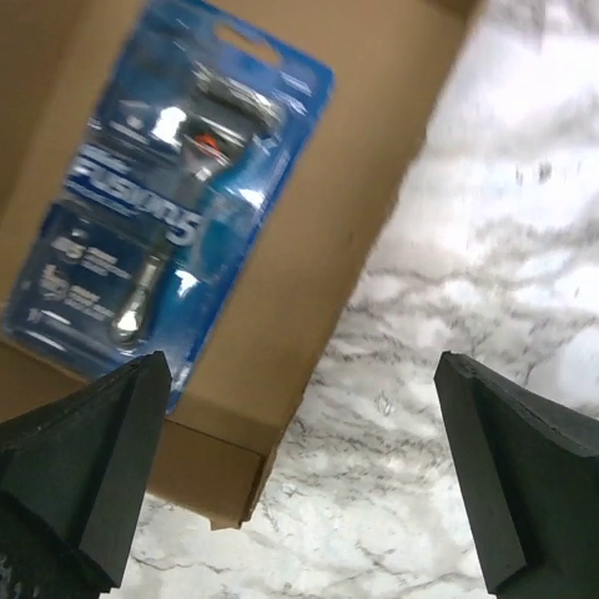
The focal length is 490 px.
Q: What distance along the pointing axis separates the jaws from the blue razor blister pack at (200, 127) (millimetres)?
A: Around 145 mm to go.
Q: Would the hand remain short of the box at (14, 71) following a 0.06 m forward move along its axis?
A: yes
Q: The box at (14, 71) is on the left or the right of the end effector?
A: Hmm, left.
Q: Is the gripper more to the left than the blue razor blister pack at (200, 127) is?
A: no
